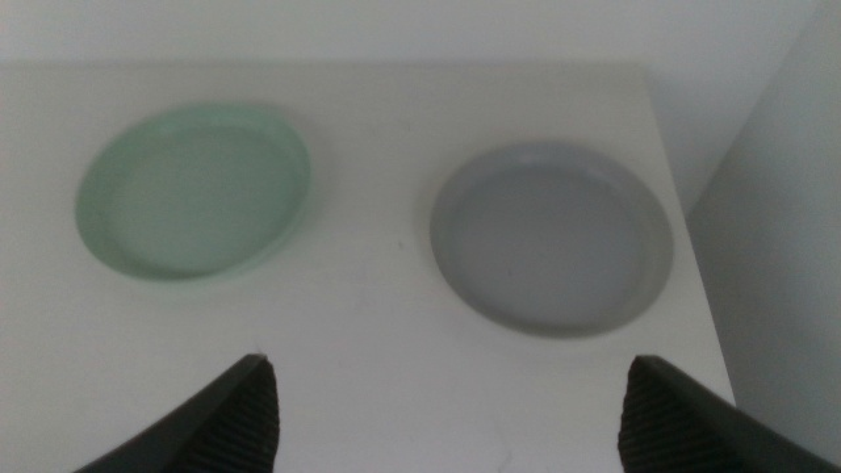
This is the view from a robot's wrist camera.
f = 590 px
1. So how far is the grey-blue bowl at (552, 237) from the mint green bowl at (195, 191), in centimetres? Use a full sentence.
As the crow flies, the grey-blue bowl at (552, 237) to the mint green bowl at (195, 191) is 29.8 centimetres.
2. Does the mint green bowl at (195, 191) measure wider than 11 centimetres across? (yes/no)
Yes
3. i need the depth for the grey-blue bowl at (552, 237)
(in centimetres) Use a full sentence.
The grey-blue bowl at (552, 237) is at a depth of 47.5 centimetres.
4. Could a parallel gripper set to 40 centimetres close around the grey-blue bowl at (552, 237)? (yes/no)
Yes
